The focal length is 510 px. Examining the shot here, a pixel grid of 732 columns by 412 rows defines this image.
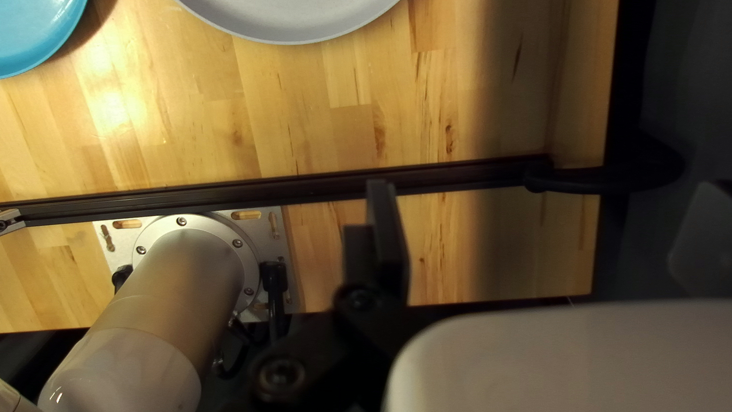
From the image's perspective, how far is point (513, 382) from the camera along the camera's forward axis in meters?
0.069

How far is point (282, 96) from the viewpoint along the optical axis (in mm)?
424

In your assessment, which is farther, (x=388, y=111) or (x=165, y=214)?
(x=165, y=214)

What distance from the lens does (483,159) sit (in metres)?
0.448

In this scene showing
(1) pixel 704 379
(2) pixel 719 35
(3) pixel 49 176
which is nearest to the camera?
(1) pixel 704 379

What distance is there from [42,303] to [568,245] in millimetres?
544

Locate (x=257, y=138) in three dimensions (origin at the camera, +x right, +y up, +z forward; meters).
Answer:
(-0.095, 0.059, 0.441)

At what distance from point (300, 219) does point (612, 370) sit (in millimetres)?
415

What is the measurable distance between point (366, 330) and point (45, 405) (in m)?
0.239

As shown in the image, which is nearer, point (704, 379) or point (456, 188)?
point (704, 379)

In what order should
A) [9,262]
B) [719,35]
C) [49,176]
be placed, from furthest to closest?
[9,262]
[49,176]
[719,35]

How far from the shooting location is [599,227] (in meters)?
0.485

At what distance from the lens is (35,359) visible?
82.6cm

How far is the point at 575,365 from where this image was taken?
72mm

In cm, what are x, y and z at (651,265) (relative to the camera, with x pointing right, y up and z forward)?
(27.3, -5.7, 50.9)

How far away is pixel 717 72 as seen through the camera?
417 millimetres

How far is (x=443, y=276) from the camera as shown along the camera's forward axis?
1.646 ft

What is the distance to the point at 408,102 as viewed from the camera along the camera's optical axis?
426 mm

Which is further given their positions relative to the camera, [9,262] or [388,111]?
[9,262]

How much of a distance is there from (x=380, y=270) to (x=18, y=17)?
1.420 ft

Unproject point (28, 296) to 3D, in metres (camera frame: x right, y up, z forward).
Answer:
(-0.365, -0.098, 0.522)

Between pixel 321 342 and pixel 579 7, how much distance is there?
0.381 m

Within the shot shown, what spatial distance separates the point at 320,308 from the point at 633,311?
1.504 feet
